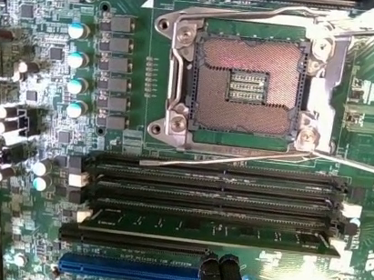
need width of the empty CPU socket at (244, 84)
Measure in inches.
Around 2.2 in
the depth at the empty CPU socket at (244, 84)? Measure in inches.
Around 7.5 in
